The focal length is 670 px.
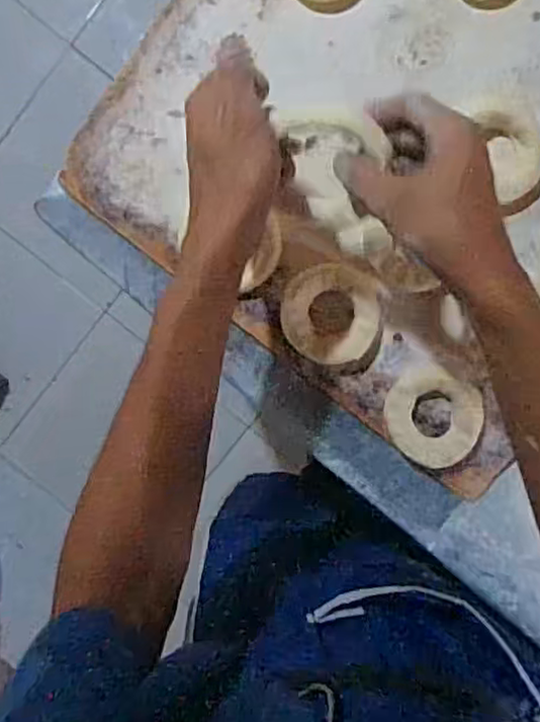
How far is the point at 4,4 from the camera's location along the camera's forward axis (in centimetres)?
150.9

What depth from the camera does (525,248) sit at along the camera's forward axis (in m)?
0.514

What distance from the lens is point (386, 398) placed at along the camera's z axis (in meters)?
0.530

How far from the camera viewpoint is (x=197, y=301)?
38.8 centimetres

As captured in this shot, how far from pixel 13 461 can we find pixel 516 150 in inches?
51.82

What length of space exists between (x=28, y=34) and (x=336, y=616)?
151.0 cm

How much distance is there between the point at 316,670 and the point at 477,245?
32.7cm

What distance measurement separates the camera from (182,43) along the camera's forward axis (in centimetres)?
51.5

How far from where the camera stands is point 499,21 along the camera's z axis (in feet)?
1.650

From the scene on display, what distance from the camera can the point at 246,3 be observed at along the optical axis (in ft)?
1.681

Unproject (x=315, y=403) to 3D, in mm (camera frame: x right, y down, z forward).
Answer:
(37, 34, 546)

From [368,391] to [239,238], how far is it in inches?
7.75

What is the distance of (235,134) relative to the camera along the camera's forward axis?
1.267 feet

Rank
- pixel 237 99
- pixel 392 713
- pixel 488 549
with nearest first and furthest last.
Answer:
pixel 237 99 → pixel 392 713 → pixel 488 549

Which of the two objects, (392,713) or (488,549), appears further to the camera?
(488,549)

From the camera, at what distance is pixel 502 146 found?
498 mm

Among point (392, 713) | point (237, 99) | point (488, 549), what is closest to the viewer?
point (237, 99)

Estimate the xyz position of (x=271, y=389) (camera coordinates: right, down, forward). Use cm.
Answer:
(0.1, 2.3, 54.9)

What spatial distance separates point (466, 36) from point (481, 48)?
1.4 cm

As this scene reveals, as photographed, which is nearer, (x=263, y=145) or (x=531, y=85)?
(x=263, y=145)

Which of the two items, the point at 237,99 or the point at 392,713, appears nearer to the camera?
the point at 237,99

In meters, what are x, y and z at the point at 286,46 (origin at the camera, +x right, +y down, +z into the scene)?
(0.013, -0.241, 0.517)

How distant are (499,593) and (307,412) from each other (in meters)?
0.213
